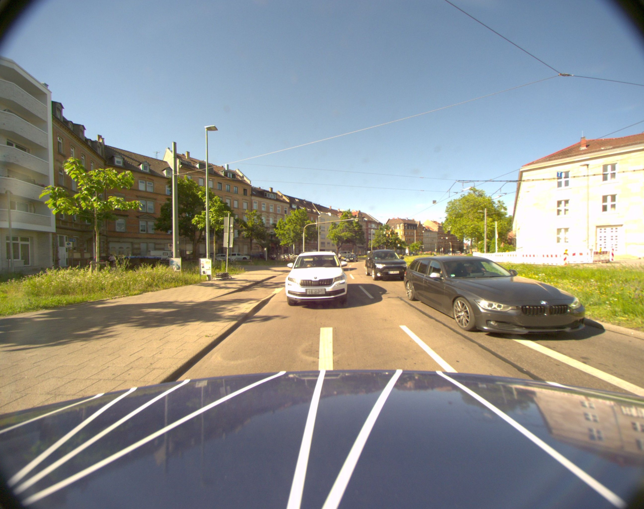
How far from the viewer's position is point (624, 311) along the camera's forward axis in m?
4.61

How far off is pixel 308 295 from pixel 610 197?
135ft

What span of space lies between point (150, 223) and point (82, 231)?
11.9 meters

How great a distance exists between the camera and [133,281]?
9.22m

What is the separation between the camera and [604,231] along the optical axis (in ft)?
86.9

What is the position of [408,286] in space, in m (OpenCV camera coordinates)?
(2.68, 0.94, 7.08)

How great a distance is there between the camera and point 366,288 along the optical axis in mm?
10418

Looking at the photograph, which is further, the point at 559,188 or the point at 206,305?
the point at 559,188

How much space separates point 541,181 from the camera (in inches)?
1161

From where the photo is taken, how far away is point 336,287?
636cm

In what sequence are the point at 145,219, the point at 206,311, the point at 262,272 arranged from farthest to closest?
the point at 145,219
the point at 262,272
the point at 206,311

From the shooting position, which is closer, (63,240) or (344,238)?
(63,240)

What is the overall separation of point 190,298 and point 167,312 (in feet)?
6.26

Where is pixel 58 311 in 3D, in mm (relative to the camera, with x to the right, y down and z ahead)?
(-7133, 1467, 6088)

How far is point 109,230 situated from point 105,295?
39186 millimetres

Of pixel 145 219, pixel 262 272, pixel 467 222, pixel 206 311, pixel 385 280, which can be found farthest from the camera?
pixel 467 222

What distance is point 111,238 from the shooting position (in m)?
36.0

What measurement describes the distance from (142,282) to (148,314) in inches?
169

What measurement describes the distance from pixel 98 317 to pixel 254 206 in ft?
178

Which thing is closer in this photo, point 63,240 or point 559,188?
point 63,240

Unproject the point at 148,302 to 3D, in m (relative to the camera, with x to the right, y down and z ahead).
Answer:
(-5.81, 1.49, 7.53)

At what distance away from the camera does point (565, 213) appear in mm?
28593

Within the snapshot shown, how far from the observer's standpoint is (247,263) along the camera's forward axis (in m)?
32.0
